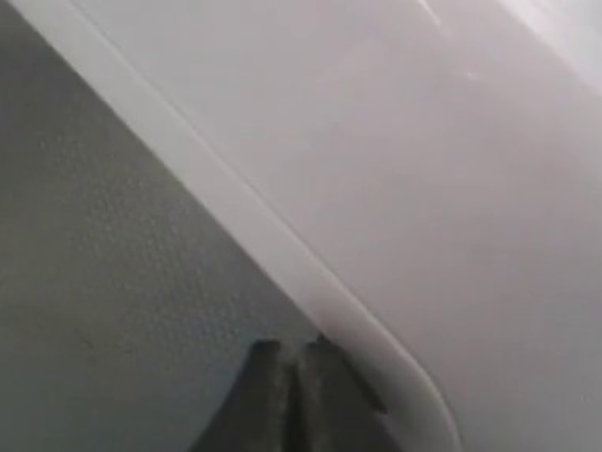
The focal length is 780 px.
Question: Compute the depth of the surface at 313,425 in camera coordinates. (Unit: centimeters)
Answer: 9.3

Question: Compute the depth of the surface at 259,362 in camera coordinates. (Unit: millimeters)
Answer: 108

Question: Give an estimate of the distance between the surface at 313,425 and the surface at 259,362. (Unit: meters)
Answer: 0.018

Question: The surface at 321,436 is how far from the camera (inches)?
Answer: 3.5

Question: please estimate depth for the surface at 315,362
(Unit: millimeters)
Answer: 109

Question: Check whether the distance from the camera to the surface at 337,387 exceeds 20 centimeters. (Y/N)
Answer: N.

